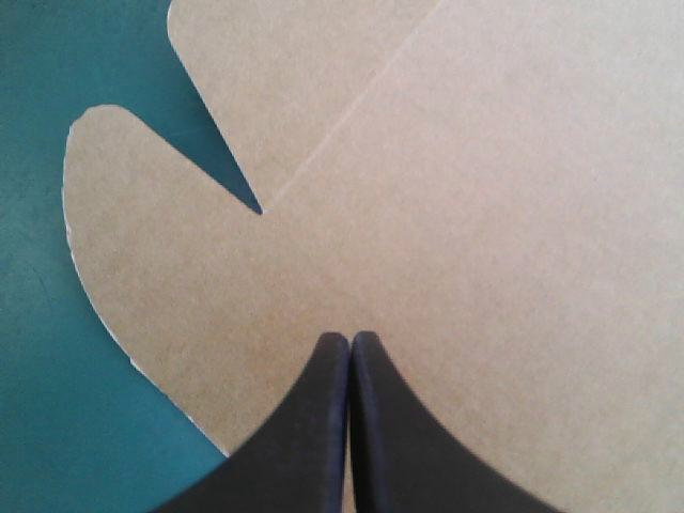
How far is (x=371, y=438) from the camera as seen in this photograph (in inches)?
3.06

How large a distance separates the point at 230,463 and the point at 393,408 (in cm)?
2.8

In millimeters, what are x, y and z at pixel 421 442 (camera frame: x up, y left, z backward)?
(-30, -11, -76)

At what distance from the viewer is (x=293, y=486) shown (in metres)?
0.06

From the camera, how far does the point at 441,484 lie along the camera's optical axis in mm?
65

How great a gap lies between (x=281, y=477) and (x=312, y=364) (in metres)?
0.04

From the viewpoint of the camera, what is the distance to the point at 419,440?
0.08 m

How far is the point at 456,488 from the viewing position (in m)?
0.06

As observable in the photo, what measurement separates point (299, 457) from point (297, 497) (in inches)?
0.41

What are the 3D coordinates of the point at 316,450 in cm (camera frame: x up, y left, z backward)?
(-3.0, 0.3, -7.4)

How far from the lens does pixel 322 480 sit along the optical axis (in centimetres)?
6.6

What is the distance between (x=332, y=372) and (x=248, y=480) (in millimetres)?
34

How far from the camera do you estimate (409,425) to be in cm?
8.1

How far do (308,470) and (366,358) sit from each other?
0.04 metres

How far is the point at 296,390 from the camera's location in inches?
3.62

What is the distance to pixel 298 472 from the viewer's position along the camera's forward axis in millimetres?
68

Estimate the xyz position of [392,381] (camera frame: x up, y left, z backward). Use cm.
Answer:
(-2.7, -0.9, -9.5)
